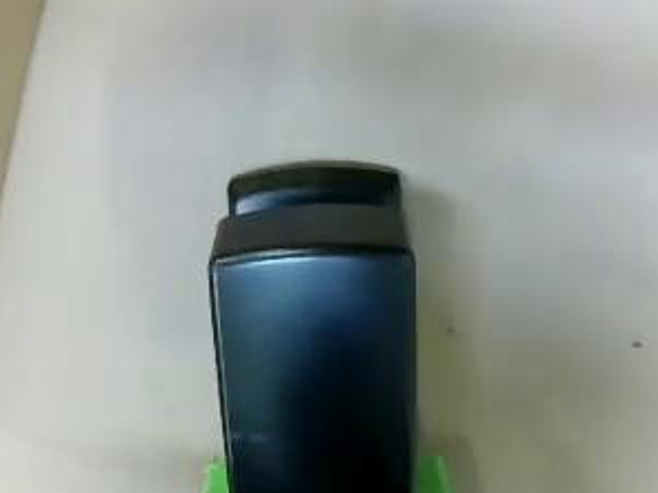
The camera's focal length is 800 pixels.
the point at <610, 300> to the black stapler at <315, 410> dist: 8 cm
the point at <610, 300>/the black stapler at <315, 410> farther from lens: the point at <610, 300>
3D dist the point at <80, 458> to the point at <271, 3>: 11 cm
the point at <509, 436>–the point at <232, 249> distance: 8 cm
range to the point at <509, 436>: 16 cm
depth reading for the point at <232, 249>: 11 cm
